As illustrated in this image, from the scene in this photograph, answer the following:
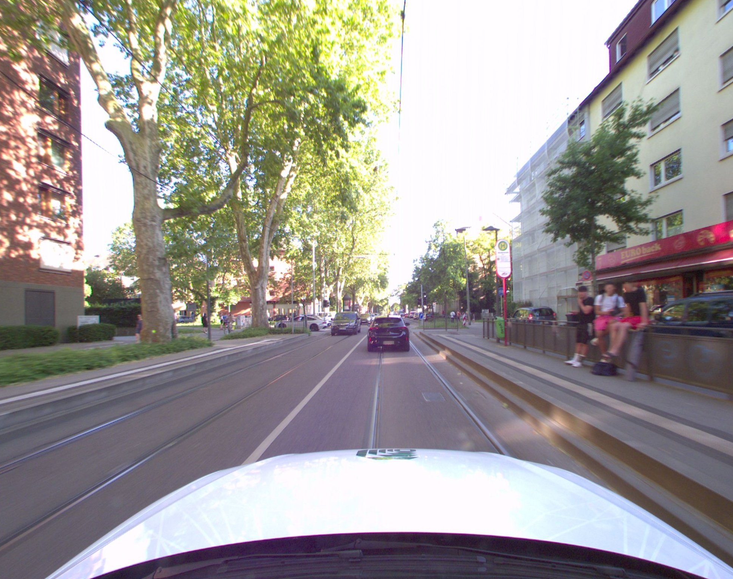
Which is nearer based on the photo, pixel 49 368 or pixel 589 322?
pixel 589 322

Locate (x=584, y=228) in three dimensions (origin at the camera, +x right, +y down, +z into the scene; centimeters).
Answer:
(1047, -286, 1717)

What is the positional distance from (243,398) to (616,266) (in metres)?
20.7

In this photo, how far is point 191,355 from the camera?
39.0ft

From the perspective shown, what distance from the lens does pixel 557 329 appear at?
9388 millimetres

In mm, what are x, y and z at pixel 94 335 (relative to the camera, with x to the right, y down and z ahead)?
(-16072, 2750, 22305)

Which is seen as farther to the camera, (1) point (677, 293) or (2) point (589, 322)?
(1) point (677, 293)

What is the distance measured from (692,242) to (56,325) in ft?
108

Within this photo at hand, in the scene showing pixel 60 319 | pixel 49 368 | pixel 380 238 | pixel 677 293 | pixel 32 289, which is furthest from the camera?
pixel 380 238

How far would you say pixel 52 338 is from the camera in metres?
19.5

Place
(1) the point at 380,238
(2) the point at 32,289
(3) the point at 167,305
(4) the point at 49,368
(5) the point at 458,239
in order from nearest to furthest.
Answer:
(4) the point at 49,368
(3) the point at 167,305
(2) the point at 32,289
(1) the point at 380,238
(5) the point at 458,239

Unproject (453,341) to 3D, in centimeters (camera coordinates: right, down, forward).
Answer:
(348, 207, 1421)

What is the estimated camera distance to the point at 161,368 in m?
8.71

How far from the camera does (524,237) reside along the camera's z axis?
32673 millimetres

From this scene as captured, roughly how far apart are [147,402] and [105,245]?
64474 millimetres

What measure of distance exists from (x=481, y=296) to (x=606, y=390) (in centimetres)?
6267

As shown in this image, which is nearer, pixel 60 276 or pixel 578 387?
pixel 578 387

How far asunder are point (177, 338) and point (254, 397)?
837 centimetres

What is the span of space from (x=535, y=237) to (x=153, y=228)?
27550 millimetres

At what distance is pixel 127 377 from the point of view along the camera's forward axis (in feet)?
24.7

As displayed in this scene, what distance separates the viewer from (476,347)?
11.7m

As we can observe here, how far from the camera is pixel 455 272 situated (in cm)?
4795

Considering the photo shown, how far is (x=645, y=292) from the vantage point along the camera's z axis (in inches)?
249
